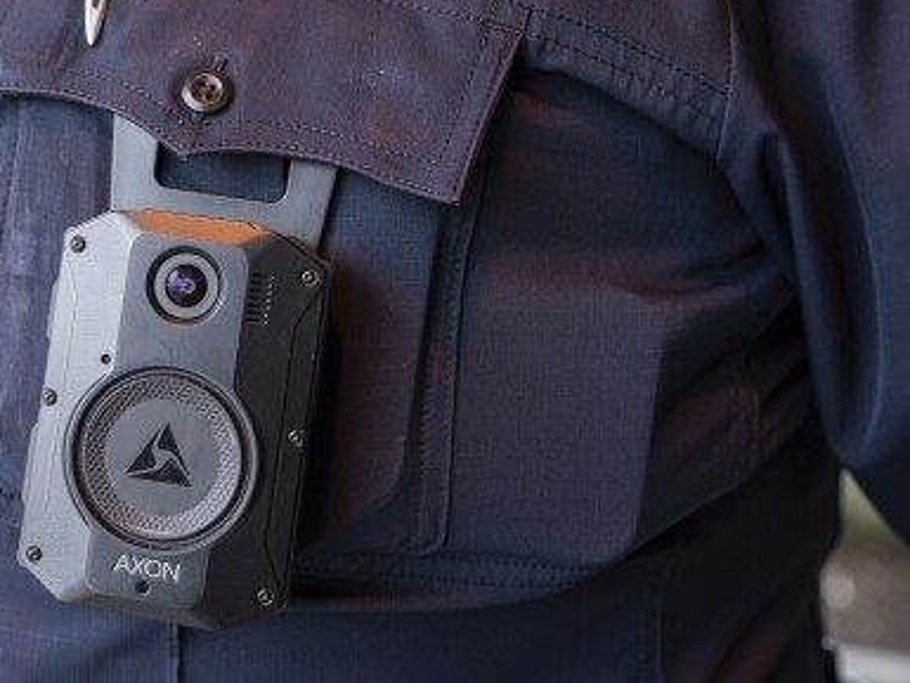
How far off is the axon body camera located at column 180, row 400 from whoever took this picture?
Approximately 51.3 cm.

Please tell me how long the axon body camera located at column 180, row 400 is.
Approximately 9.6 cm.

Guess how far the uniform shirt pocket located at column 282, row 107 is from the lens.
Approximately 53.3 cm.

